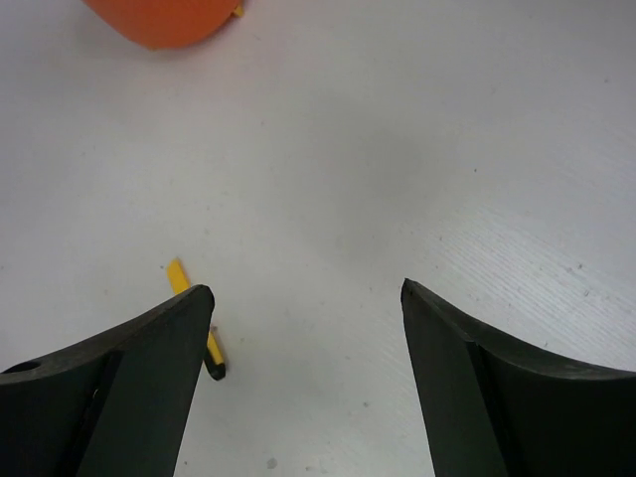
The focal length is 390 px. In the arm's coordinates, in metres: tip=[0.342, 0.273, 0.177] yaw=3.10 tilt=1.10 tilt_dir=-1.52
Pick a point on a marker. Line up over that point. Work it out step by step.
Marker: at (215, 363)
Going straight down, the gripper lands at: (351, 310)
Gap right in the image ~ -0.104 m
Gap up in the image ~ -0.037 m
Image right, in the arm's axes = (cos(yaw), sin(yaw)) = (cos(3.10), sin(3.10)) = (-0.999, 0.042)
Image up, in the arm's axes = (-sin(yaw), cos(yaw)) = (-0.042, -0.999)
Move = gap right * image right + gap up * image up = -0.104 * (-0.999, 0.042) + (-0.037) * (-0.042, -0.999) = (0.105, 0.033) m
Goal = tip + move = (0.342, 0.273) + (0.105, 0.033) = (0.447, 0.306) m
Length of the move = sqrt(0.105**2 + 0.033**2) = 0.110 m
Lined up already (within 0.02 m)? 0.110 >= 0.02, so no
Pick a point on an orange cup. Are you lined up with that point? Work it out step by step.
Orange cup: at (155, 24)
Going straight down, the gripper lands at: (351, 310)
Gap right in the image ~ -0.138 m
Gap up in the image ~ 0.218 m
Image right, in the arm's axes = (cos(yaw), sin(yaw)) = (cos(3.10), sin(3.10)) = (-0.999, 0.042)
Image up, in the arm's axes = (-sin(yaw), cos(yaw)) = (-0.042, -0.999)
Move = gap right * image right + gap up * image up = -0.138 * (-0.999, 0.042) + 0.218 * (-0.042, -0.999) = (0.129, -0.224) m
Goal = tip + move = (0.342, 0.273) + (0.129, -0.224) = (0.471, 0.049) m
Length of the move = sqrt(0.129**2 + (-0.224)**2) = 0.258 m
Lined up (within 0.02 m)? 0.258 >= 0.02, so no
